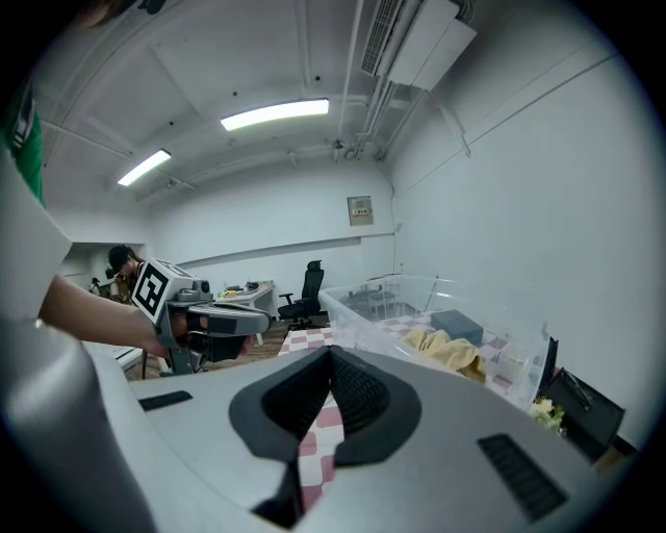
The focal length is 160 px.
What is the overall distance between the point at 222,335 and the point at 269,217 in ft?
9.634

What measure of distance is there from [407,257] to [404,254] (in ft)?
0.337

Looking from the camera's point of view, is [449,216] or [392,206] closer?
[449,216]

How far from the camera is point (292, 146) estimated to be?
217.7 cm

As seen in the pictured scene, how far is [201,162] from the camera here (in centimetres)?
205.1

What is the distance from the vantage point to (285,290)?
2.922 m

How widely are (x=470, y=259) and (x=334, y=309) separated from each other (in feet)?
5.547

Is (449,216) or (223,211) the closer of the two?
(449,216)

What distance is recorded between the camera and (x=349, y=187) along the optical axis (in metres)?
2.718

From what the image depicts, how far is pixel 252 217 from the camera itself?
2.674 metres

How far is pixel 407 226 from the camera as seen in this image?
2.441 m

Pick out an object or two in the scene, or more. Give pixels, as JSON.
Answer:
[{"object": "yellow garment", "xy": [446, 350]}, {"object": "basket", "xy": [458, 311]}]

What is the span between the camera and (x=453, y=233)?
152.5 centimetres

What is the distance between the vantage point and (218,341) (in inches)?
7.12

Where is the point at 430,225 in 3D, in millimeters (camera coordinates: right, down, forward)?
(1326, -611, 1901)

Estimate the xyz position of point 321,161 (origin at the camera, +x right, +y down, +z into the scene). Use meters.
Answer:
(-0.223, -2.052, 2.632)

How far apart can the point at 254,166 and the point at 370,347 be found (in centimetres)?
346.2

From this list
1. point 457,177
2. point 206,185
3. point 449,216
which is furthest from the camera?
point 206,185
